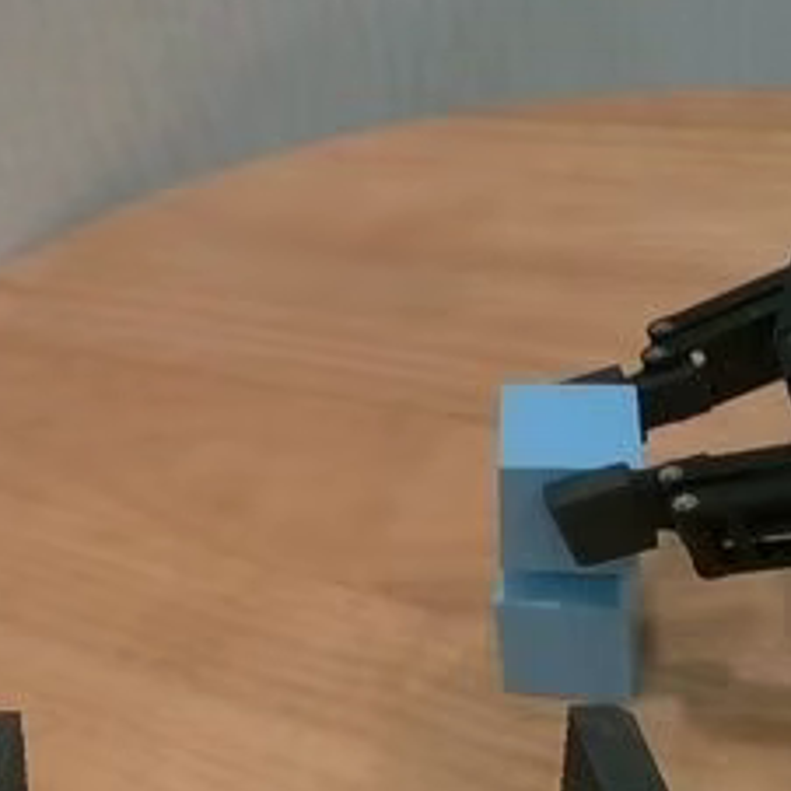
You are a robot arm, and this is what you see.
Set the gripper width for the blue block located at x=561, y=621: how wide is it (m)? 0.031m.
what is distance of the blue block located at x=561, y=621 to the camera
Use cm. 30.7cm.
